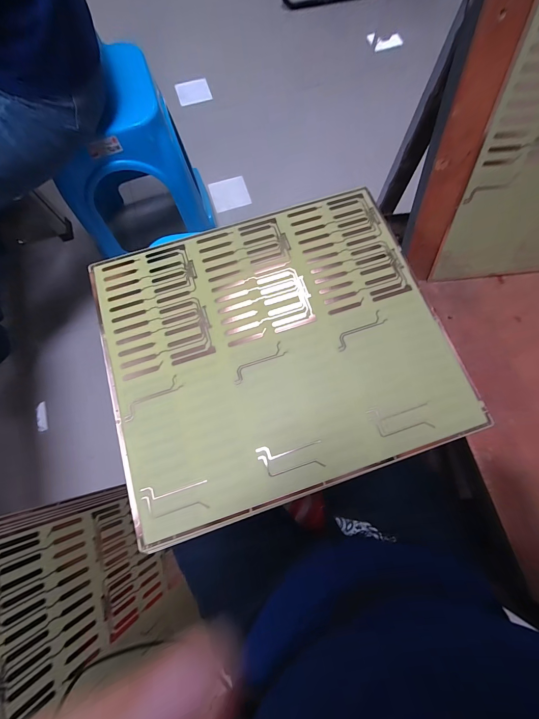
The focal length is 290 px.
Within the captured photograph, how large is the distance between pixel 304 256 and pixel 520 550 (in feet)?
1.752

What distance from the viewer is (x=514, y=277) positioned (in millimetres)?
669

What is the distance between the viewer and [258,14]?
5.026 feet

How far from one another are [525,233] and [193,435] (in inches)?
29.69

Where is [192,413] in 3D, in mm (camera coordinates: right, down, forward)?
(-108, 76, 412)

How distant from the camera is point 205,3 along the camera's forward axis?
1536mm

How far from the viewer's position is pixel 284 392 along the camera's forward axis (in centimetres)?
41.2

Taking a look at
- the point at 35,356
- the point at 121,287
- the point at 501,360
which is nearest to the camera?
the point at 121,287

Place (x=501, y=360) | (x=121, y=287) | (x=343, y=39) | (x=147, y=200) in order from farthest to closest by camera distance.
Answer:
1. (x=343, y=39)
2. (x=147, y=200)
3. (x=501, y=360)
4. (x=121, y=287)

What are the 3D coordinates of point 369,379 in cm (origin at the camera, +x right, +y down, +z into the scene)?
(14.3, 2.9, 41.3)

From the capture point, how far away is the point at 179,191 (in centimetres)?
76.6

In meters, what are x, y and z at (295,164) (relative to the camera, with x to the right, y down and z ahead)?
(0.168, -1.227, 1.878)

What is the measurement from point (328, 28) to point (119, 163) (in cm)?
159.6

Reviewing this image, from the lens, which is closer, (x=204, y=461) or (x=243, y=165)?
(x=204, y=461)

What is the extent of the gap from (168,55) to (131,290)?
1.996m

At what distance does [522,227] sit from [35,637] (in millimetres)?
1054

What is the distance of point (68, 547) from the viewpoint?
1.499 ft

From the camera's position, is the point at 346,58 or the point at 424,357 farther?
the point at 346,58

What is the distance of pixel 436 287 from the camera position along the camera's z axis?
2.165ft

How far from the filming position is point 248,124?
1.846m

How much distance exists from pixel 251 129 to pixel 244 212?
0.463m

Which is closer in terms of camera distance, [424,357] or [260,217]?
[424,357]

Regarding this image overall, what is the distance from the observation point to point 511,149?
1.574ft
